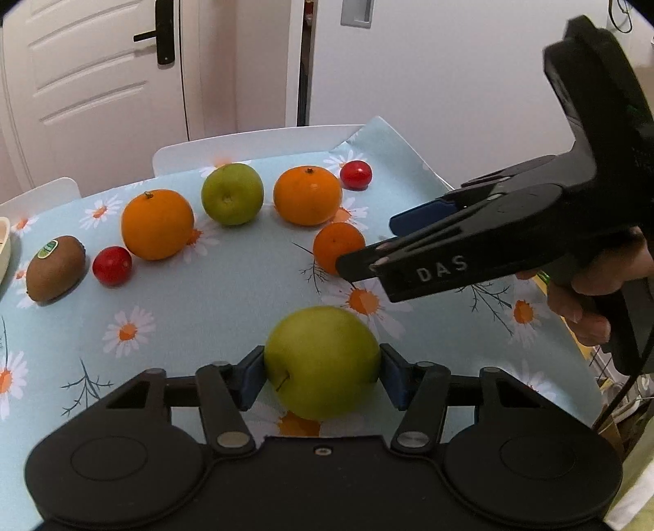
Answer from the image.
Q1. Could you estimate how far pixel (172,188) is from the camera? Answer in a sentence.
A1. In this image, the depth of pixel (172,188) is roughly 0.292 m.

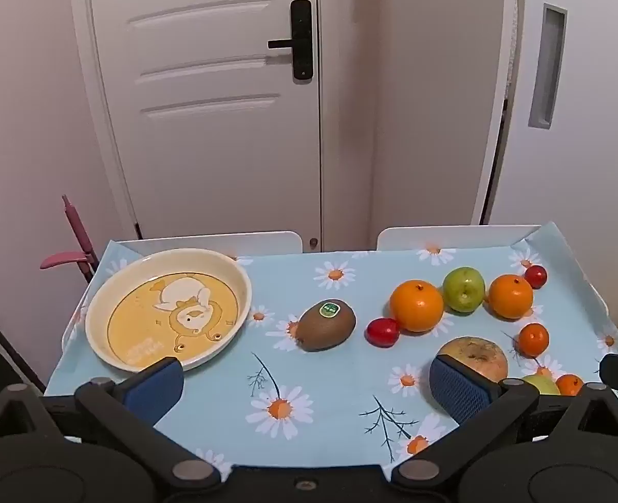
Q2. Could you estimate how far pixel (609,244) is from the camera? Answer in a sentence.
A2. In this image, the depth of pixel (609,244) is roughly 0.660 m.

